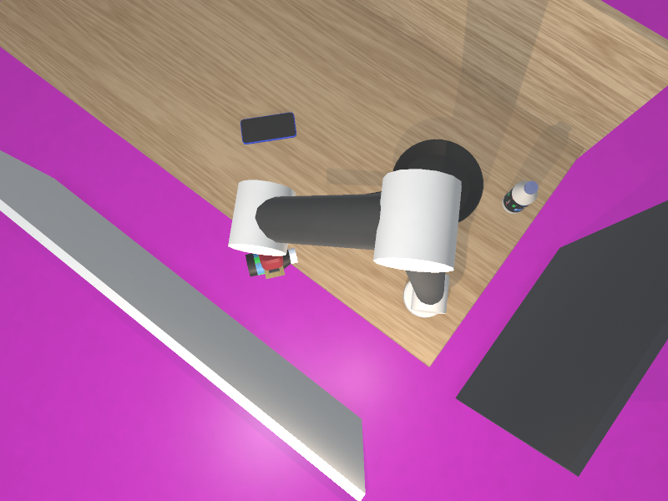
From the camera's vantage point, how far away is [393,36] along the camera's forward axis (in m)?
1.435

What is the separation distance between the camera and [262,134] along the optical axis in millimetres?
1394

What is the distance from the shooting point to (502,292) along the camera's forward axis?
2.023 m

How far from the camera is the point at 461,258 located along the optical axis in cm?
131.7

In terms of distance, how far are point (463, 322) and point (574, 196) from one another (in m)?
0.705

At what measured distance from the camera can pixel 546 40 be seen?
43.64 inches

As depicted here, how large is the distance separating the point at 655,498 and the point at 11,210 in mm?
2317

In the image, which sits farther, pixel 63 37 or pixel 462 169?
pixel 63 37

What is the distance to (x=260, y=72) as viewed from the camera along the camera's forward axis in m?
1.435

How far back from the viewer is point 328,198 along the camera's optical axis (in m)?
0.595

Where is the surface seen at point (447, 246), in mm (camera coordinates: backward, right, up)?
(-489, 111, 4)

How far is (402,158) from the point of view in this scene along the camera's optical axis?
1.330 meters

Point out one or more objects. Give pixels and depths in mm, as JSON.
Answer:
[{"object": "phone", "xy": [268, 128], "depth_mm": 1396}, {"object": "bottle", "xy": [520, 196], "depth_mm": 1221}]

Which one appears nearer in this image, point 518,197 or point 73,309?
point 518,197

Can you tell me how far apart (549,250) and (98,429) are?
1.967 meters

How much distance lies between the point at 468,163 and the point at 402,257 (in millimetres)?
933

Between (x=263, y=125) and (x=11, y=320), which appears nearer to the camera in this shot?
(x=263, y=125)

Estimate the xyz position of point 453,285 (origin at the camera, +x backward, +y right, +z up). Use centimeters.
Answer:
(-130.6, 31.3, -9.3)
